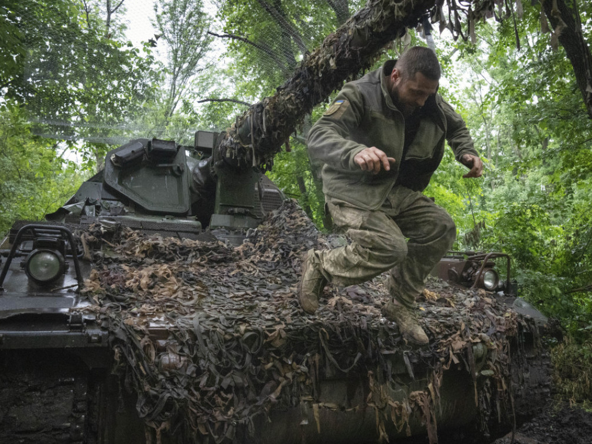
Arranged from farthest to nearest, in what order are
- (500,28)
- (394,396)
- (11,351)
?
(500,28) > (394,396) > (11,351)

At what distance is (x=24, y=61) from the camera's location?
9291 millimetres

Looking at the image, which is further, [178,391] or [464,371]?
[464,371]

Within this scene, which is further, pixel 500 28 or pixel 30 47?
pixel 30 47

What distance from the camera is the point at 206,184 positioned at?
547cm

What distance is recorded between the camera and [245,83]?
504 inches

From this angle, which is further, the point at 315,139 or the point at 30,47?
the point at 30,47

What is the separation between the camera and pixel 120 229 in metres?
4.27

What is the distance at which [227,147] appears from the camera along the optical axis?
16.3ft

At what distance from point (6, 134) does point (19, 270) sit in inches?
412

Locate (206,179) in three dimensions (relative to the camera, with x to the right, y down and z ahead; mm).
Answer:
(-852, -404, 5442)

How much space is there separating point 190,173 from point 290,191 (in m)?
6.79

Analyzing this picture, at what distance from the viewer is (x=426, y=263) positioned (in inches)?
133

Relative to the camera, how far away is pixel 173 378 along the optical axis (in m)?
2.80

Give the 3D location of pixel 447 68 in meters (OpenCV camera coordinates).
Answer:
(3.39, -3.43, 12.78)

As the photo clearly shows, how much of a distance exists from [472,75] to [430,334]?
23622mm

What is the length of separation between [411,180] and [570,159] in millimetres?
5045

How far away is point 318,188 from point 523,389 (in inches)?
298

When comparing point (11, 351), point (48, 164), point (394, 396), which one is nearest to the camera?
point (11, 351)

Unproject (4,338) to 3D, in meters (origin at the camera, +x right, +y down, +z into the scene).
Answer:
(-1.29, 0.52, 2.54)

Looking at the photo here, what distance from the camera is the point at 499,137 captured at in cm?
2678

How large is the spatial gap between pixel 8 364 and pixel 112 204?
278 cm

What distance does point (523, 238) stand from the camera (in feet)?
26.0
